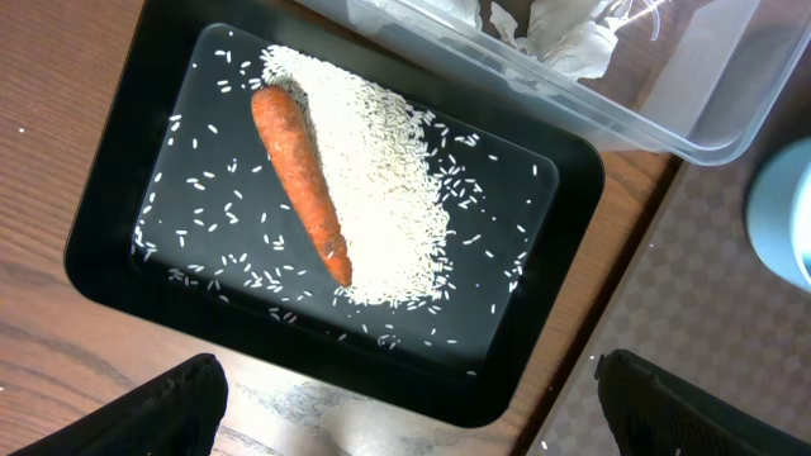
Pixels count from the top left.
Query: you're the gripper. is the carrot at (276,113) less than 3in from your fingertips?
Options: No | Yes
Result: No
